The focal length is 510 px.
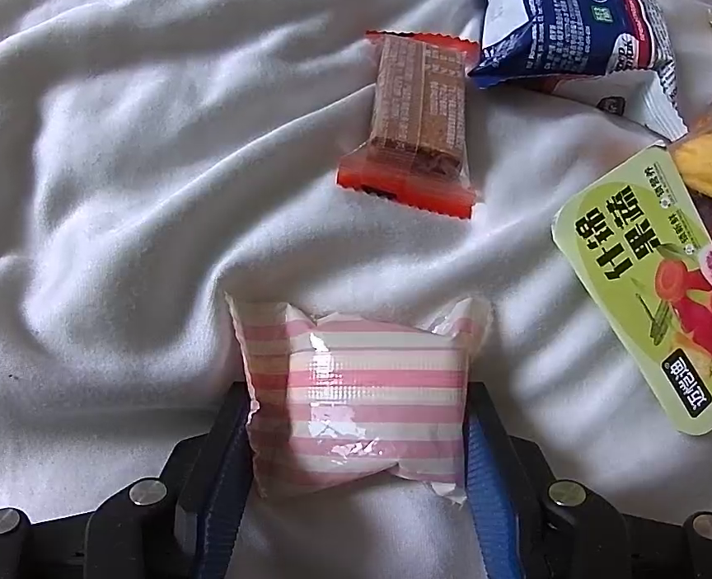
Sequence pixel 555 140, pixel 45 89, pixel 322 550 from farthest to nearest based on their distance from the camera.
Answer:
1. pixel 555 140
2. pixel 45 89
3. pixel 322 550

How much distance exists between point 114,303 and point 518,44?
13.2cm

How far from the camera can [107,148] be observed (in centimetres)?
11.1

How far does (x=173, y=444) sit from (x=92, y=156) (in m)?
0.072

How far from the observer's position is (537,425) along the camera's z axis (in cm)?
10.7

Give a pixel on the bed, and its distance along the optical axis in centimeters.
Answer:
[22,123], 10.8 centimeters

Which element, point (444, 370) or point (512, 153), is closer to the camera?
point (444, 370)

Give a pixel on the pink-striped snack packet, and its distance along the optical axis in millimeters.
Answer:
(362,401), 100 millimeters

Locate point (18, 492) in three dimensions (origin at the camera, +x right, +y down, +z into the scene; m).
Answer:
(-0.069, 0.043, 0.081)

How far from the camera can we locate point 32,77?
11.0 cm

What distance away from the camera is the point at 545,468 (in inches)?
3.32

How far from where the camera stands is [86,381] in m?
0.091

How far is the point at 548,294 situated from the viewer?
117 mm

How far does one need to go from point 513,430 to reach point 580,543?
0.144 ft

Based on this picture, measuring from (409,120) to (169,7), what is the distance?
0.261 ft

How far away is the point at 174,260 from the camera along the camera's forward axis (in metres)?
0.105

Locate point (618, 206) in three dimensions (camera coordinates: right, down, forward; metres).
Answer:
(0.066, -0.020, 0.113)

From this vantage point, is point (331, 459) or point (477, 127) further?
point (477, 127)

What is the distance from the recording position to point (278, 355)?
10.4 centimetres
